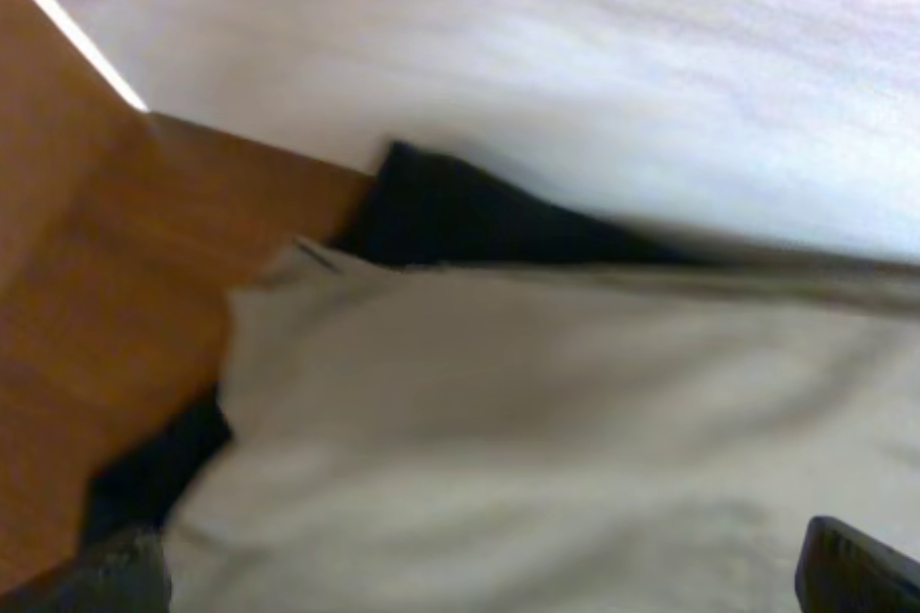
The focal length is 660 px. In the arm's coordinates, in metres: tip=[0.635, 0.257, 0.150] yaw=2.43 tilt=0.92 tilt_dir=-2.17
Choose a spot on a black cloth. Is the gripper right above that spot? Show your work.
Black cloth: at (442, 214)
Going straight down, the gripper lands at: (551, 610)
Gap right in the image: about -0.034 m
Gap up in the image: about 0.137 m
Image right, in the arm's axes = (cos(yaw), sin(yaw)) = (cos(2.43), sin(2.43)) = (-0.757, 0.653)
Image up, in the arm's axes = (-sin(yaw), cos(yaw)) = (-0.653, -0.757)
Move = gap right * image right + gap up * image up = -0.034 * (-0.757, 0.653) + 0.137 * (-0.653, -0.757) = (-0.064, -0.126) m
New position = tip + move = (0.635, 0.257) + (-0.064, -0.126) = (0.571, 0.131) m
Distance to move = sqrt((-0.064)^2 + (-0.126)^2) = 0.141 m
Lined up (within 0.02 m)? 0.141 >= 0.02, so no
